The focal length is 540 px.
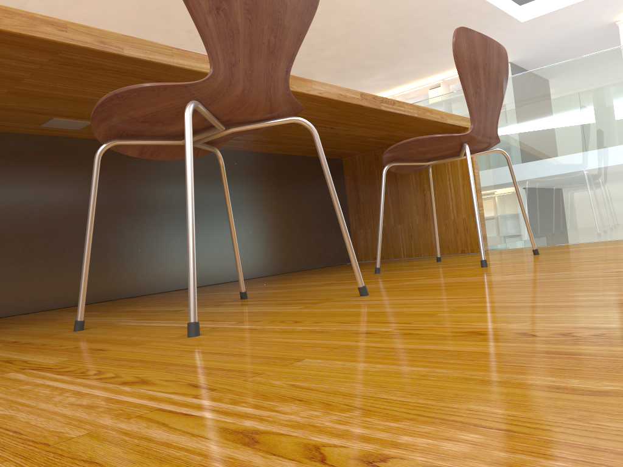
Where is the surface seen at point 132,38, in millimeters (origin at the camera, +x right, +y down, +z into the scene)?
(-391, -425, 1176)

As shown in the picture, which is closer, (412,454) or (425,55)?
(412,454)

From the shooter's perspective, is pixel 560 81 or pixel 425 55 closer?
pixel 560 81

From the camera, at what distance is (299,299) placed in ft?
3.74

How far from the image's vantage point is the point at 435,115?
2.18m

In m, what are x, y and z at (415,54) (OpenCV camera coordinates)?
(1.53, -2.64, 7.96)

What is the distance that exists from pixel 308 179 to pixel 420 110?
2.46 ft

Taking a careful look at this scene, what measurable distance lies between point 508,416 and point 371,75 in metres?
8.85

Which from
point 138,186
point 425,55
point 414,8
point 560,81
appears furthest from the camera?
point 425,55

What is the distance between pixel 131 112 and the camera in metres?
0.92

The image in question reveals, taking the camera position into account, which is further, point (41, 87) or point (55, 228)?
point (55, 228)

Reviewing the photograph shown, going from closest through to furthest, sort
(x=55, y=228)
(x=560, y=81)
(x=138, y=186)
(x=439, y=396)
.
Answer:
(x=439, y=396) → (x=55, y=228) → (x=138, y=186) → (x=560, y=81)

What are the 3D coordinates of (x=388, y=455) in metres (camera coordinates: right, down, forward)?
(0.04, 0.11, 0.27)

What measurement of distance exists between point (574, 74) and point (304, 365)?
7.26 ft

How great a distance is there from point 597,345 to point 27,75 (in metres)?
1.24

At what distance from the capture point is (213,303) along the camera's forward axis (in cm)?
129

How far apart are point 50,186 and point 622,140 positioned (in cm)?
213

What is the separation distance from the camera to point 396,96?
32.2 ft

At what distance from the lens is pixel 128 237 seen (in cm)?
191

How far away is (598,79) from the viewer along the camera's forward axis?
2194 mm

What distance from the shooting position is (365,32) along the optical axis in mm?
7146

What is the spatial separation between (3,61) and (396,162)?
44.5 inches

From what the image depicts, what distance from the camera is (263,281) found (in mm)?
1986
